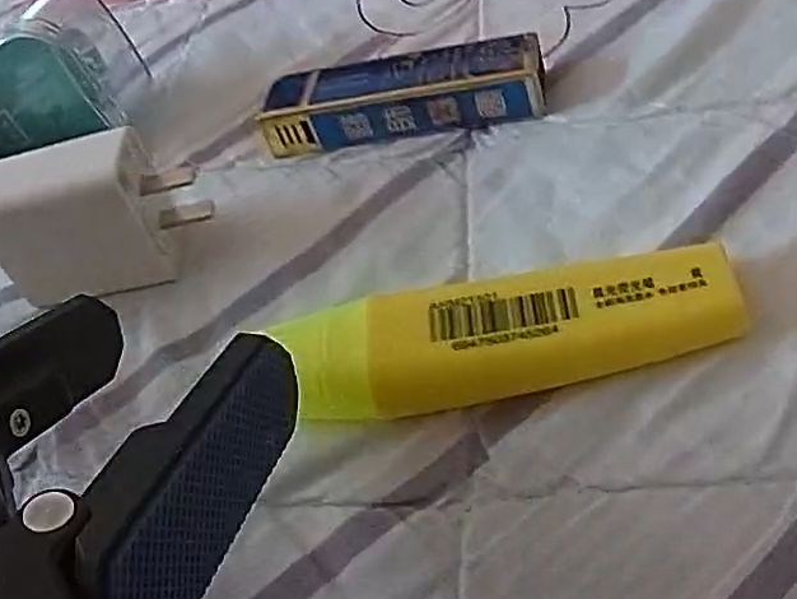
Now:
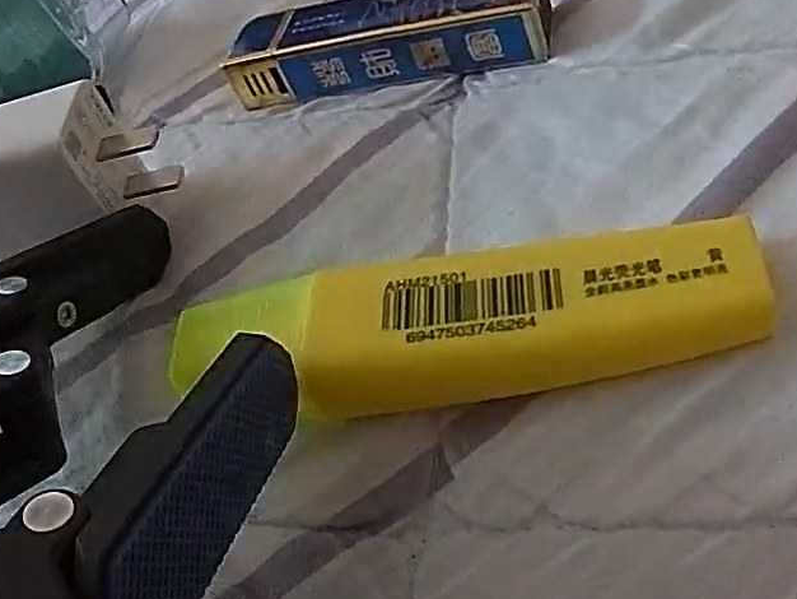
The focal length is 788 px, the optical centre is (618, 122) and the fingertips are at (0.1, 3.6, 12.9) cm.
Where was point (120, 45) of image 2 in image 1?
[144, 98]
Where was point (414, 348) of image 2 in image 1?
[458, 355]
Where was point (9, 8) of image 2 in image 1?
[45, 62]
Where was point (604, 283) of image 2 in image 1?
[609, 298]
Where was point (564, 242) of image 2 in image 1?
[571, 267]
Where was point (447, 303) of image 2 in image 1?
[483, 318]
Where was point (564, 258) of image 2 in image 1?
[575, 279]
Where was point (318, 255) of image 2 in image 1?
[358, 281]
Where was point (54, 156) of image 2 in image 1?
[107, 190]
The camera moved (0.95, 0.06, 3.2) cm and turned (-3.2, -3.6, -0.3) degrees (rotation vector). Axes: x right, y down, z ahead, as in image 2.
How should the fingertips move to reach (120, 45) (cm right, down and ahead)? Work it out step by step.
Same point in image 1: (144, 98)
Lens distortion: too large to triangulate
Depth ≈ 19.8 cm
Right of the camera ≈ -14.7 cm
Down from the camera ≈ -2.3 cm
From the fingertips = (right, down, depth) - fingertips = (-14.7, -2.3, 19.8) - (0.1, 3.6, 12.9) = (-14.8, -5.9, 6.9) cm
Between the fingers? no
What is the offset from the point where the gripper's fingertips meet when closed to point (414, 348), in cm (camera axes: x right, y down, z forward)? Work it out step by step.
Same point in image 1: (458, 355)
Lens distortion: large, but it mostly cancels out here
Without the rotation = (458, 355) rotated by (3.2, 3.6, 0.3) degrees = (510, 305)
Parallax in x = 510 - 414 = 96 px
Pixels from centre = 510 - 618 = -108 px
Depth = (focal length · move right - pixels from centre · move ahead) / parallax = (788 · 0.95 - (-108) · 3.2) / 96 = (748.6 - (-345.6)) / 96 = 1094.2 / 96 = 11.4 cm
Right of the camera ≈ -3.2 cm
Down from the camera ≈ 3.5 cm
From the fingertips = (right, down, depth) - fingertips = (-3.2, 3.5, 11.4) - (0.1, 3.6, 12.9) = (-3.3, -0.1, -1.5) cm
Between the fingers? maybe
